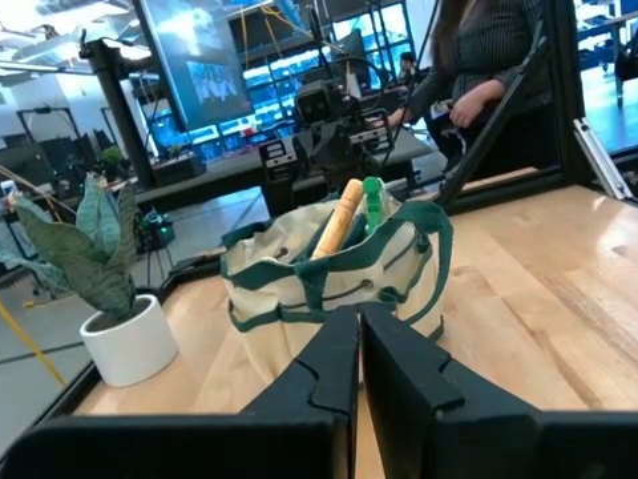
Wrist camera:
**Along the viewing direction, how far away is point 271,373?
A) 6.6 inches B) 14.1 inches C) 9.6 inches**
B

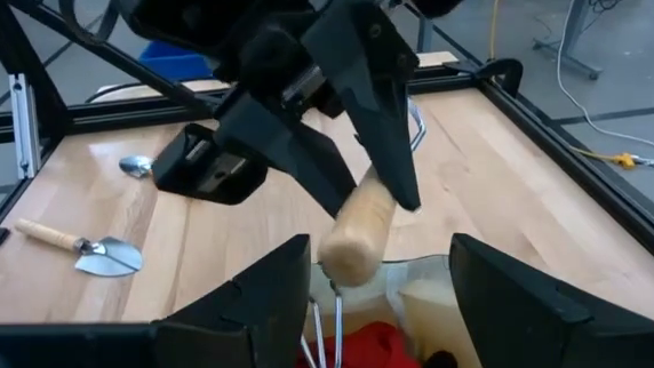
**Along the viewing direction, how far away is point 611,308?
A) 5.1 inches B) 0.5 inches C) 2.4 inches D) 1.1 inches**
C

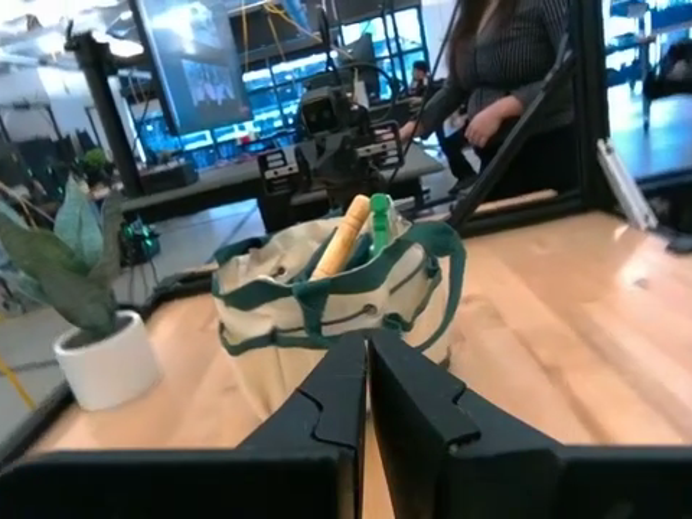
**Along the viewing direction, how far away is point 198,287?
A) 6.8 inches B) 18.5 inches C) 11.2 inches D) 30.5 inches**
D

